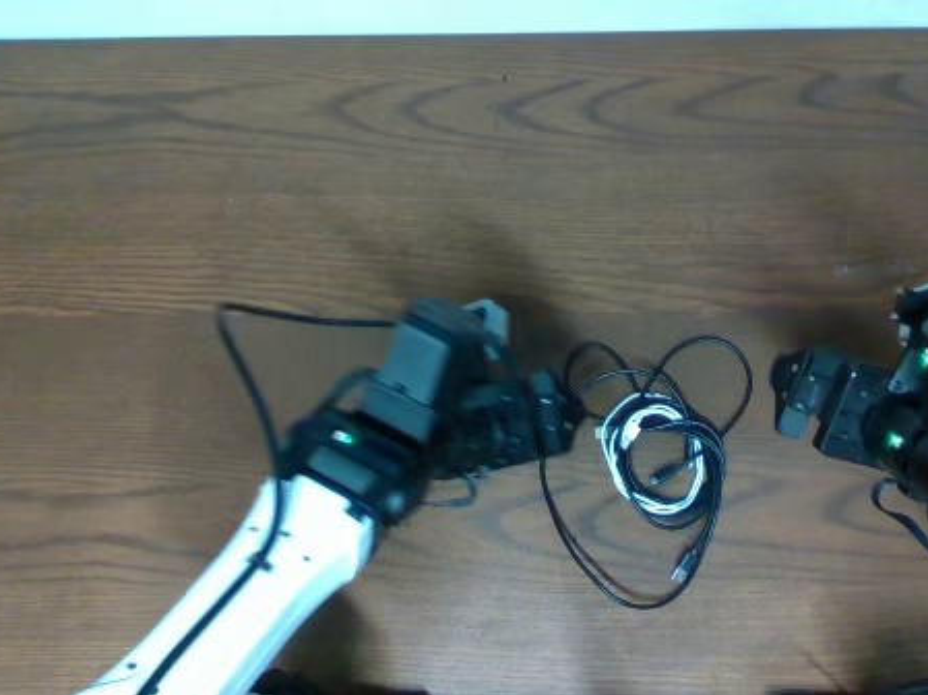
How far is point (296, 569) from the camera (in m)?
0.502
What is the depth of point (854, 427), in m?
0.645
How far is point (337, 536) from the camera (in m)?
0.521
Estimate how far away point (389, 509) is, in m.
0.578
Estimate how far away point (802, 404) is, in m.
0.656
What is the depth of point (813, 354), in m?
0.647
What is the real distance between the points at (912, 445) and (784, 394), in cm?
11.9
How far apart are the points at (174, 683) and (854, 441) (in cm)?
45.4
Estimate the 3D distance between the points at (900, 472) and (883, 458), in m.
0.019
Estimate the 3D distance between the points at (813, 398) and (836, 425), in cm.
2.5
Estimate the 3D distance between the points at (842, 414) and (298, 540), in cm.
36.8
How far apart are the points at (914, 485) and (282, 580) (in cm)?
38.5
